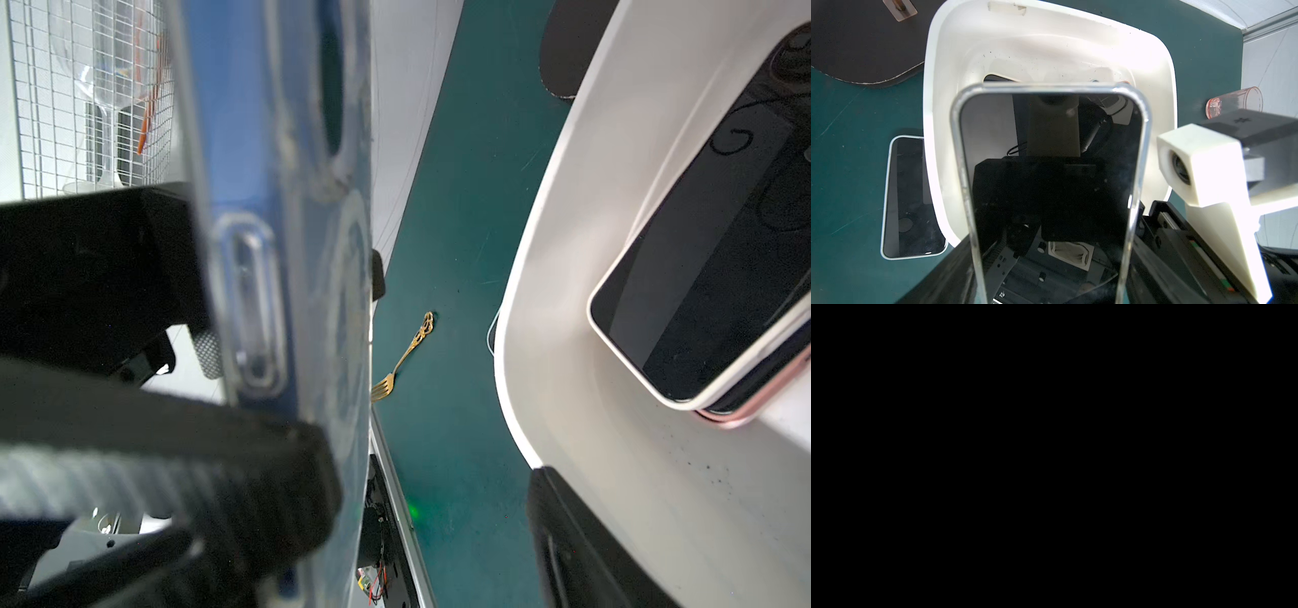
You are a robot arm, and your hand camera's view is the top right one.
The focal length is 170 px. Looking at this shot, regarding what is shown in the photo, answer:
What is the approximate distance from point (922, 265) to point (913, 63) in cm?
25.1

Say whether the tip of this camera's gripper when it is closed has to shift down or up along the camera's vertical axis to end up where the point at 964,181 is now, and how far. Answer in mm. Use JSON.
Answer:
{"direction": "up", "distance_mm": 37}

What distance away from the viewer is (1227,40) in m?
0.469

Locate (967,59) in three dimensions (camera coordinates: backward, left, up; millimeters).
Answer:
(-238, 117, 114)

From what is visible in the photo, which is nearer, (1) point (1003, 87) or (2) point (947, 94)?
(1) point (1003, 87)

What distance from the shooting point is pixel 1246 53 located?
499 millimetres

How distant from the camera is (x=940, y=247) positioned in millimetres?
238

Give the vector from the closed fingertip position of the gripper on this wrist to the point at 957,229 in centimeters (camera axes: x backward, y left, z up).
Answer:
(-9.1, 10.3, -3.4)

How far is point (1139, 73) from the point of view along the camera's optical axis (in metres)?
0.319

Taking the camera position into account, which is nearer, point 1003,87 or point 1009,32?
point 1003,87

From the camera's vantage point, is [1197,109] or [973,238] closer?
[973,238]

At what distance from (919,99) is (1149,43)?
344 mm

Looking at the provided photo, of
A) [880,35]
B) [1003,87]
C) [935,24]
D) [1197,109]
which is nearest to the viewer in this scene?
[1003,87]

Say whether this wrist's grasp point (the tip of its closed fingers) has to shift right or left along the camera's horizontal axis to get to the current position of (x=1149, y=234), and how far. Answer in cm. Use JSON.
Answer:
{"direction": "right", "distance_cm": 7.3}

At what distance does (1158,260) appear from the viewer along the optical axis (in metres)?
0.072

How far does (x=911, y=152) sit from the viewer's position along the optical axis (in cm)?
22.2

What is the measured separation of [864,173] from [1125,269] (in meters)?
0.296

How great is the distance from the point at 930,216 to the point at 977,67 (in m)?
0.206

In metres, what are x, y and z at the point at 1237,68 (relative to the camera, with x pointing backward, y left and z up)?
(-0.489, -0.537, 0.211)

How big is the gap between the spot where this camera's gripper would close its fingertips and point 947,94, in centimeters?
19.5

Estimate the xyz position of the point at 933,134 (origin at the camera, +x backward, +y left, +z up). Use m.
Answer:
(-0.169, 0.117, 0.011)

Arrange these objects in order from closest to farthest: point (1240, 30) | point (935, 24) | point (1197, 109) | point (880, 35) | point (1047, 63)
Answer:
point (935, 24) → point (880, 35) → point (1047, 63) → point (1197, 109) → point (1240, 30)

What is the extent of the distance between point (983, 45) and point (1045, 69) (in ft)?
0.319

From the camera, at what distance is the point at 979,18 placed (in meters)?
0.199

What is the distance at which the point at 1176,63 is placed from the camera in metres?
0.400

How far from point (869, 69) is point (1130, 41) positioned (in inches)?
13.69

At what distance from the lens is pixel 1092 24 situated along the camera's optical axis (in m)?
0.233
